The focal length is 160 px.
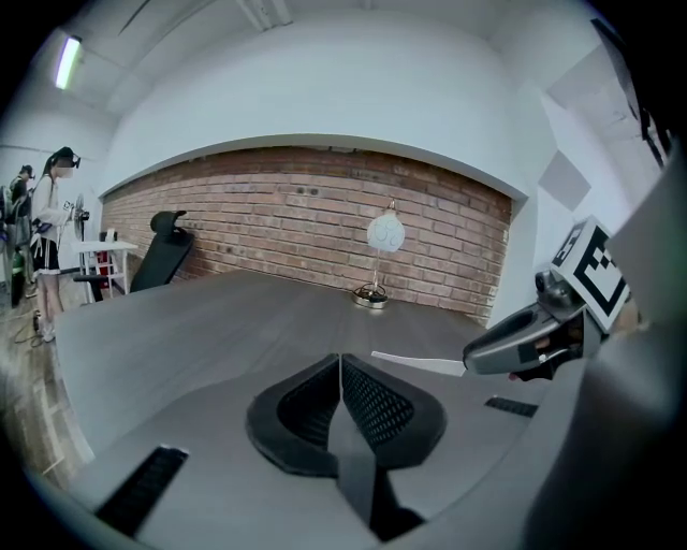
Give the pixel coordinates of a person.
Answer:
(49,216)

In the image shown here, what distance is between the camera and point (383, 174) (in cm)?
68.0

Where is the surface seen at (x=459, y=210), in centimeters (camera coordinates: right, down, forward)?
(58.7, -32.9, 66.4)

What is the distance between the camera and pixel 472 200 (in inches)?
25.43

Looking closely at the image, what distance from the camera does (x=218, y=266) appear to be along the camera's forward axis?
0.84m

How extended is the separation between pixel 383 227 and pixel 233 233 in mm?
806

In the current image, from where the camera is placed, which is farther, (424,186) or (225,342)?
(424,186)

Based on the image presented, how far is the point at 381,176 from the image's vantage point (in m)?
0.68

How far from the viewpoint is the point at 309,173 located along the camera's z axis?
71.3 cm

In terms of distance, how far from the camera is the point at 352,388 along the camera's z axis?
0.09 meters

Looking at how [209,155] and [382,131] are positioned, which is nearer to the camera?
[382,131]

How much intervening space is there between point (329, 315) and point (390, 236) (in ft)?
1.03

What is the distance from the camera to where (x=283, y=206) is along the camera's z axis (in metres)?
0.75

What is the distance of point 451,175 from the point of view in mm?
640

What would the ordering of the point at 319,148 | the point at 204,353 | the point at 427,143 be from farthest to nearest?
the point at 319,148, the point at 427,143, the point at 204,353

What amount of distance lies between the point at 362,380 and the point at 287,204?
83.6 centimetres

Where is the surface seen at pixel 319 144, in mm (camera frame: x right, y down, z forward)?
(-101, -618, 633)

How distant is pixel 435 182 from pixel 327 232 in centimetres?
58.3
